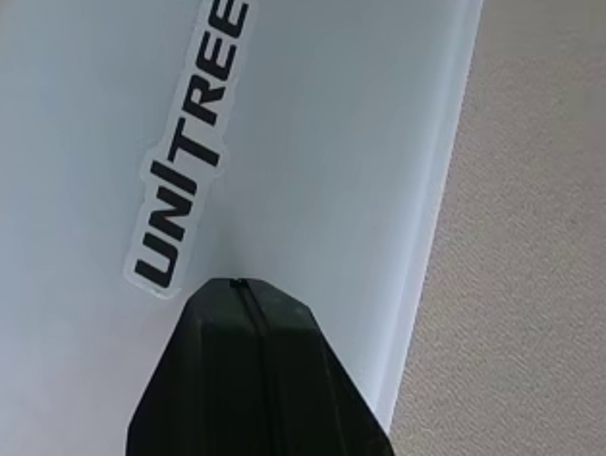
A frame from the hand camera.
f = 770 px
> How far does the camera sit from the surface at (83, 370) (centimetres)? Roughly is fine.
11
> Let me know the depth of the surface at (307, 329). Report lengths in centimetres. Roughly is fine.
10
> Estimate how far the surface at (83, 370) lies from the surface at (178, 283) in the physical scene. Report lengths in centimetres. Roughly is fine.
2
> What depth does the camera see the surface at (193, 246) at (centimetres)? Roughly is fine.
12
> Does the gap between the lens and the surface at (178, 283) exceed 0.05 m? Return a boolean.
true
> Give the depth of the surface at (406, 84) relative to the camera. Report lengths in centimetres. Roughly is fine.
14
